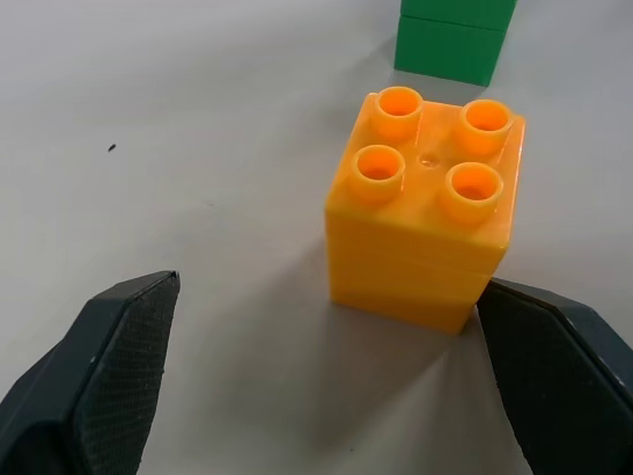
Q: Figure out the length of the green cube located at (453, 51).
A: That's around 3.0 cm.
